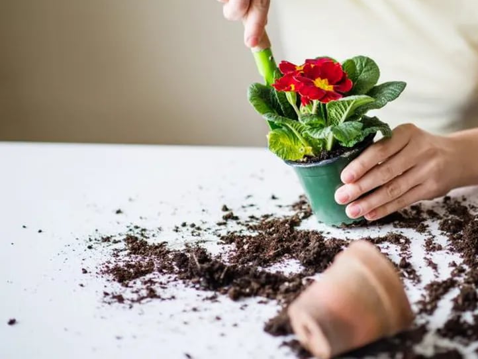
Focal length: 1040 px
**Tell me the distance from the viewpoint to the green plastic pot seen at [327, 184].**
~1.174 meters.

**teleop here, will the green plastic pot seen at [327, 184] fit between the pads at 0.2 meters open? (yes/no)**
Yes.

